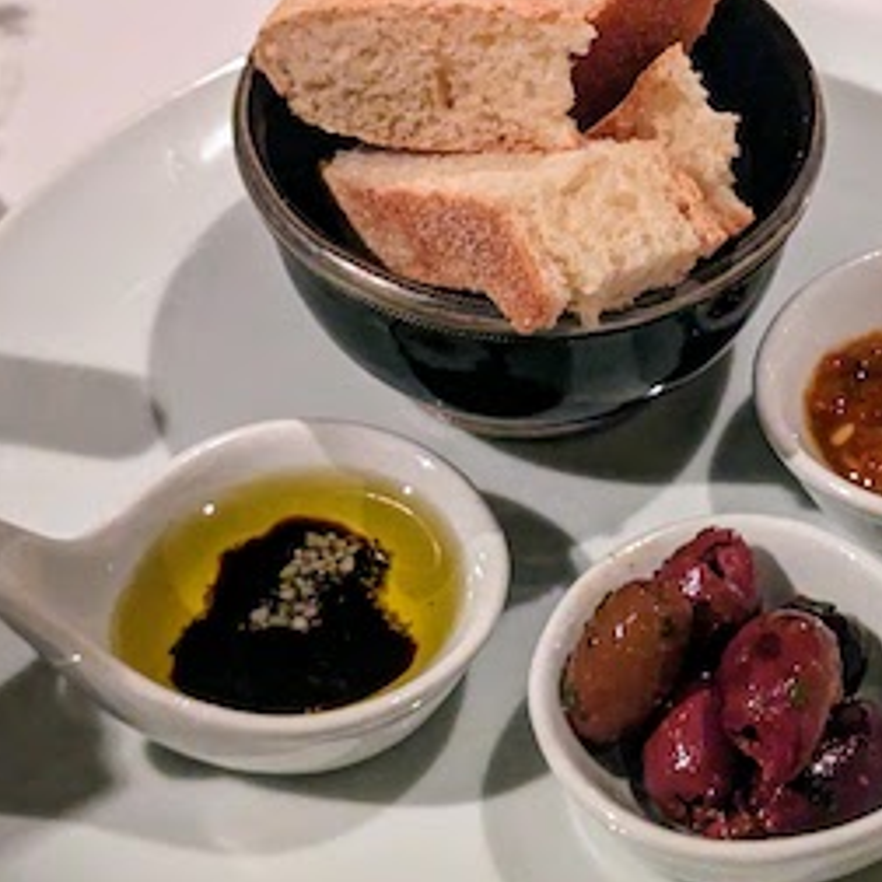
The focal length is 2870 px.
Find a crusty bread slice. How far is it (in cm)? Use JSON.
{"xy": [558, 208], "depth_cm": 52.9}
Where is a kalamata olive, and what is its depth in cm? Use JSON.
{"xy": [778, 691], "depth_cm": 49.1}
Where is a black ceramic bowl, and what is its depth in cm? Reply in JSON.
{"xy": [565, 355], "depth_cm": 53.8}
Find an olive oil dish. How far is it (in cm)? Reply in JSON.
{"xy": [176, 568], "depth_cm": 53.7}
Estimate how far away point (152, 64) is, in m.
0.668
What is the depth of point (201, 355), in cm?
59.2
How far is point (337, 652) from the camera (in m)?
0.528
